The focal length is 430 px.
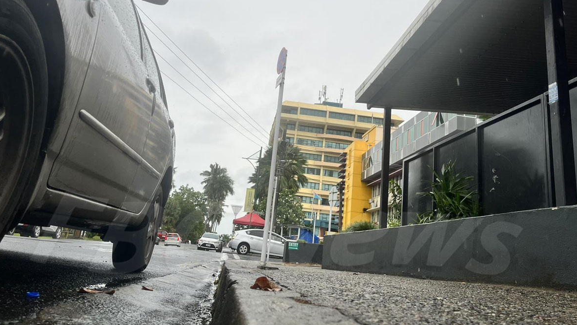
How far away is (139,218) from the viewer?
12.4 ft

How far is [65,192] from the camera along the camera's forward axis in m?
2.34

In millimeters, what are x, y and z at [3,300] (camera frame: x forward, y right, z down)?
(1990, -1290, 624)

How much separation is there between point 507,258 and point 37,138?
3.63 meters

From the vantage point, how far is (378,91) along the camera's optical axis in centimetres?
844

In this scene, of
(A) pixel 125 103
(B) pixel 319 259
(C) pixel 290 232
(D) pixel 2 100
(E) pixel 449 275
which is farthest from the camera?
(C) pixel 290 232

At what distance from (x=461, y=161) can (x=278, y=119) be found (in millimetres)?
3232

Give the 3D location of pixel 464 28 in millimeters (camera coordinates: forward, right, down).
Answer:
(6346, 2595, -1970)

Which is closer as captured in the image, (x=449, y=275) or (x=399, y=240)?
(x=449, y=275)

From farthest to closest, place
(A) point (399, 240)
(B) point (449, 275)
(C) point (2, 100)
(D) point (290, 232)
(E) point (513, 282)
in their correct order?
(D) point (290, 232) > (A) point (399, 240) > (B) point (449, 275) > (E) point (513, 282) > (C) point (2, 100)

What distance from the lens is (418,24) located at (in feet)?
20.0

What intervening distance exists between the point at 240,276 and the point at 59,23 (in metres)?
1.81

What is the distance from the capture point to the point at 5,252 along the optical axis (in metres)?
4.35

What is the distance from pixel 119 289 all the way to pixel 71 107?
1389 millimetres

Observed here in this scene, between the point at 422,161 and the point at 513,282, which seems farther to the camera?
the point at 422,161

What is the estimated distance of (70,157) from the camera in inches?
88.5

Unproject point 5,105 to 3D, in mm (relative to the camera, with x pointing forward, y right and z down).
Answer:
(1766, -1139, -230)

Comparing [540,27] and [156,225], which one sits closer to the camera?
[156,225]

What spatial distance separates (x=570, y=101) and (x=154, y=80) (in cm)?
395

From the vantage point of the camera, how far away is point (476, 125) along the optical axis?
6115 mm

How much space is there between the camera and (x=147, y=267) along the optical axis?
547 centimetres

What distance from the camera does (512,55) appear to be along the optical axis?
720 cm

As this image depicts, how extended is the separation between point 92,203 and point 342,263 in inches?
263
